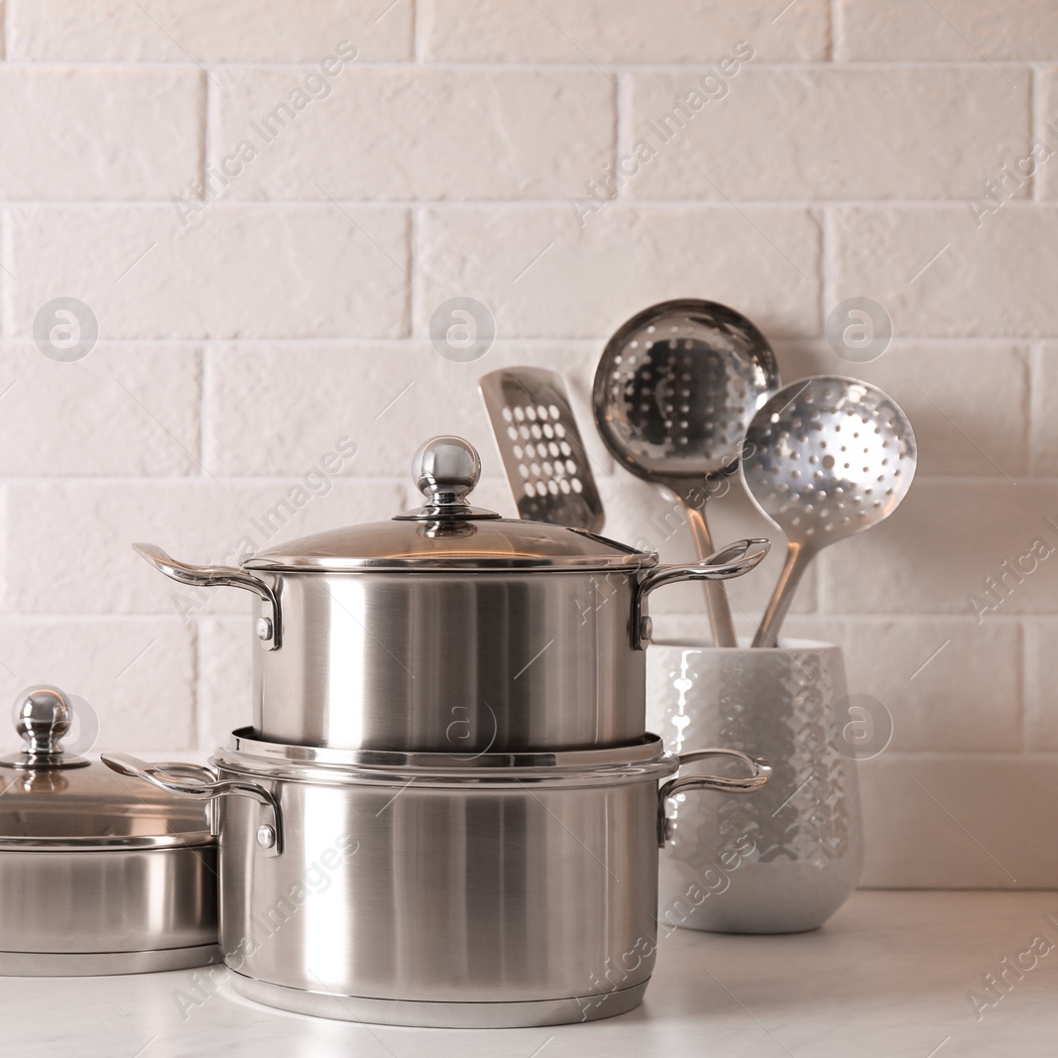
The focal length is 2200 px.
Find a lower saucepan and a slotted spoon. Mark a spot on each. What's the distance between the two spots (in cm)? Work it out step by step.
Lower saucepan: at (441, 876), depth ~ 94.8 cm
Slotted spoon: at (684, 410), depth ~ 123.6 cm
Gap in the image plane ~ 26.9 cm
Depth gap = 123.6 - 94.8 = 28.8 cm
Straight-line distance = sqrt(gap in the image plane**2 + depth gap**2) = sqrt(26.9**2 + 28.8**2) = 39.4 cm
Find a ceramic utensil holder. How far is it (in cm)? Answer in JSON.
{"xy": [779, 820], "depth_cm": 111.4}
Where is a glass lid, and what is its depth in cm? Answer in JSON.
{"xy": [18, 798], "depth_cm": 106.7}
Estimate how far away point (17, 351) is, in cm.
125.8
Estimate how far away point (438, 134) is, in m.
1.258
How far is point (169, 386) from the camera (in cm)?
125.9
